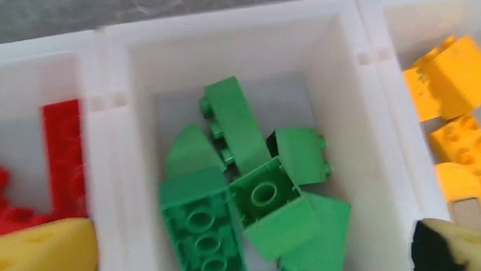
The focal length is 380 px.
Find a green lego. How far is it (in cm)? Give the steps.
Pixel: (196, 200)
Opposite edges: (172, 240), (234, 223)
Span in the image = √((234 − 172)² + (240 − 223)²) = 64 px
True span ≈ 3.1 cm
Depth = focal length × true span / span in the image = 380 × 3.1 / 64 = 18.4 cm
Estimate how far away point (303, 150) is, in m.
0.211
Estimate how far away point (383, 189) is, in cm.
16.2
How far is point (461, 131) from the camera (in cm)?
23.7
